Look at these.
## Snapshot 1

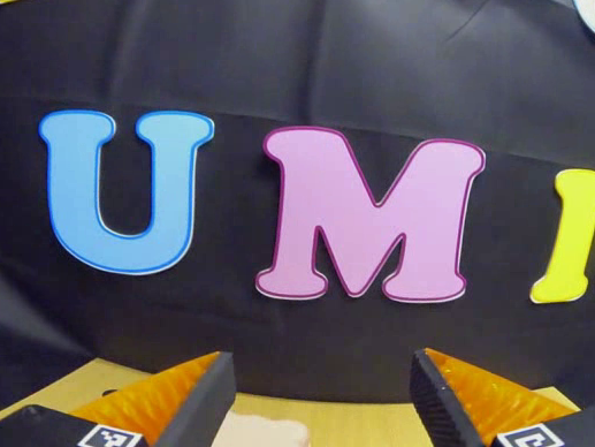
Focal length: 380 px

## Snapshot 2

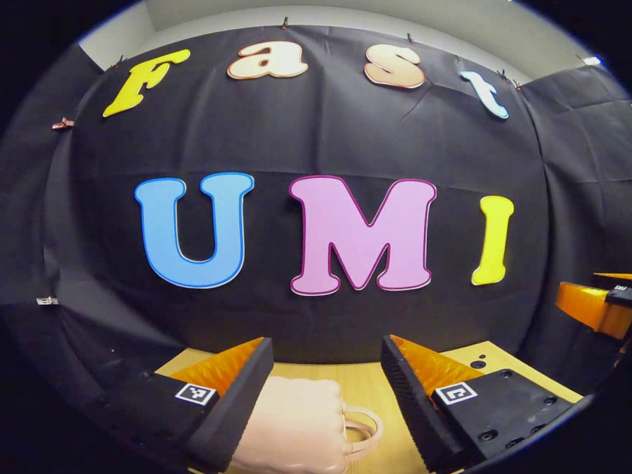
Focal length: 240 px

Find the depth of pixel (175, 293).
Roughly 22.2in.
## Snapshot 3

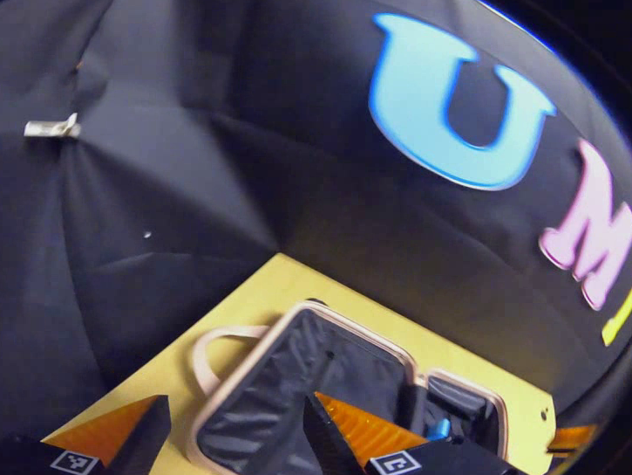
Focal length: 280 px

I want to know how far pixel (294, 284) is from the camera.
Roughly 23.1in.
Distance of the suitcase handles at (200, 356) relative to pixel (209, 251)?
Roughly 14.3in.
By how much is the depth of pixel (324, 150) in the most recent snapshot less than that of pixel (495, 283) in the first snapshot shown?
4.8in.
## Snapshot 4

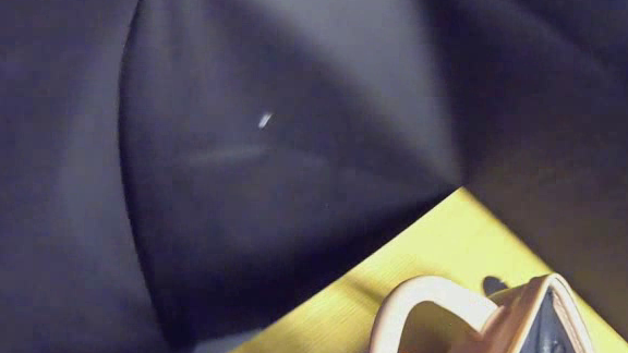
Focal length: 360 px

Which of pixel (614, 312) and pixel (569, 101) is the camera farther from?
Pixel (614, 312).
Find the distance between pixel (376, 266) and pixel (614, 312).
Roughly 16.0in.
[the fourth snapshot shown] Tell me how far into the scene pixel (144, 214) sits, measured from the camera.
Roughly 17.9in.
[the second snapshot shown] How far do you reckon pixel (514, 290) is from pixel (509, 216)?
Roughly 11.3in.
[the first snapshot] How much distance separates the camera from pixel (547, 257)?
Roughly 22.7in.
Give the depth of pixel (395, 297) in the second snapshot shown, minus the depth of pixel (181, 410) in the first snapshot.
18.4in.
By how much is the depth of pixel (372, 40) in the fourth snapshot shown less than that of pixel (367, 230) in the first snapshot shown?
8.3in.
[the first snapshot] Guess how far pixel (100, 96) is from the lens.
Roughly 22.2in.
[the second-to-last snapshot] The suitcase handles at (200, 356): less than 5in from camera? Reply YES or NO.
NO.
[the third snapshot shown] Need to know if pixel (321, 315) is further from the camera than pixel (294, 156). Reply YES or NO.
NO.
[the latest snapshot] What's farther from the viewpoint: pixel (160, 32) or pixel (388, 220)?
Pixel (388, 220).
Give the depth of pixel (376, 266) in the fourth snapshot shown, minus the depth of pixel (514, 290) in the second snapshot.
-7.9in.
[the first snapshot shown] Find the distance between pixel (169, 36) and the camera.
Roughly 21.7in.
